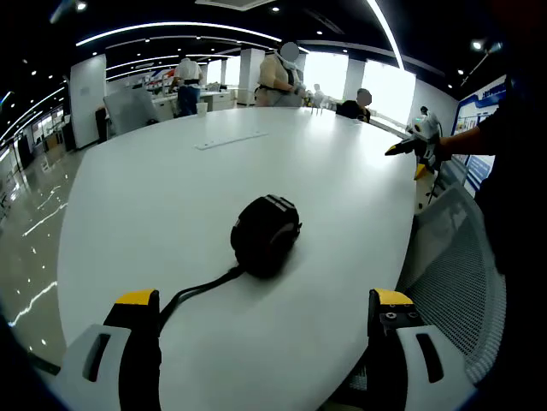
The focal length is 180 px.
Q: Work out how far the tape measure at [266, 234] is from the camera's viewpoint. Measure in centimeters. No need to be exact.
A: 19 cm
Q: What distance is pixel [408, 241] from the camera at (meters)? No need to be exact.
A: 0.30 m
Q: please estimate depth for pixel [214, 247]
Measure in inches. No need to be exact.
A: 10 in
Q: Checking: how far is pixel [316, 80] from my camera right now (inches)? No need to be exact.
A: 162 in
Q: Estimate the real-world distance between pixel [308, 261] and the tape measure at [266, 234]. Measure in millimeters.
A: 102 mm
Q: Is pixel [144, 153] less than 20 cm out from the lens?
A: no
